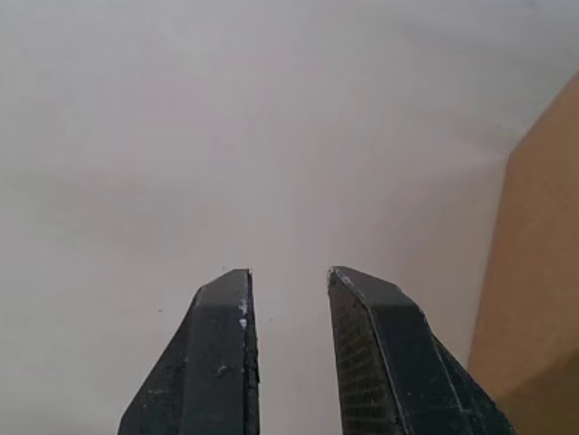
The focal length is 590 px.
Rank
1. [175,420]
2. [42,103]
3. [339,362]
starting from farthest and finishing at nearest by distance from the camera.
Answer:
[42,103] > [339,362] > [175,420]

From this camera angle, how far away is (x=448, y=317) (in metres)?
0.161

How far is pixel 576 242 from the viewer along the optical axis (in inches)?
5.04

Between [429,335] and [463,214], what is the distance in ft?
0.391

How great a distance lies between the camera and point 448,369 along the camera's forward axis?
0.225 feet

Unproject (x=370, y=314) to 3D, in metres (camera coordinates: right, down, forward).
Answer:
(0.010, 0.013, 0.077)

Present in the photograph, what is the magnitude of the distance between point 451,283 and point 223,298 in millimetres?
106

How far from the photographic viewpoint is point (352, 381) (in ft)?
0.258

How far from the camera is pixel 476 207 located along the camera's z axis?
18.8cm

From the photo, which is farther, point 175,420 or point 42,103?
point 42,103

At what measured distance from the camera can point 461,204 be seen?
187mm

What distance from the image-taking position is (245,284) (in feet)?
0.271

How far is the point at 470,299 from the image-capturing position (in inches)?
6.59

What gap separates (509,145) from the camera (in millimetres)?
210

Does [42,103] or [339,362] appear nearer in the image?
[339,362]

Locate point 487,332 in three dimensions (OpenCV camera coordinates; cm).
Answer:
(5.0, 2.9, 15.2)

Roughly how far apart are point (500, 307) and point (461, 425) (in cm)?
9.6

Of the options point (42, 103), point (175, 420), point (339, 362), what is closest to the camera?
point (175, 420)

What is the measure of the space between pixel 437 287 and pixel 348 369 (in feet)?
0.299

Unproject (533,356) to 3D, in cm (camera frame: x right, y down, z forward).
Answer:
(4.7, 2.7, 11.8)
